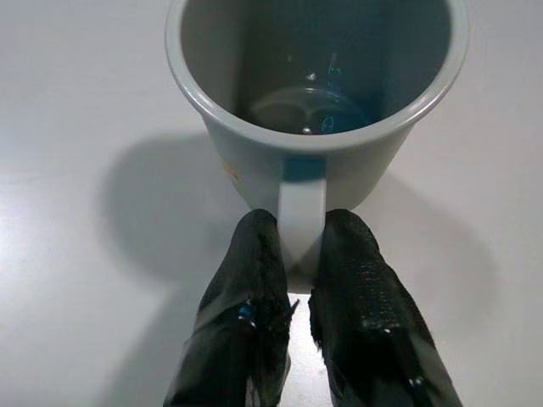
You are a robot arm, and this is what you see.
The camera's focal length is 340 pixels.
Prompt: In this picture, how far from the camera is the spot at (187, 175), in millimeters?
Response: Roughly 176 mm.

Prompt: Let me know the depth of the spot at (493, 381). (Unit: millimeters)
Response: Roughly 142 mm.

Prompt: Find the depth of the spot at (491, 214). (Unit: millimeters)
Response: Roughly 177 mm.

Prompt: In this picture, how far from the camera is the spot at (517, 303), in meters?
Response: Roughly 0.158 m.

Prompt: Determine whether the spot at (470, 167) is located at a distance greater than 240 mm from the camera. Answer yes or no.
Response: No.

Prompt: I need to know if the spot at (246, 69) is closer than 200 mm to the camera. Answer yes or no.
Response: Yes.

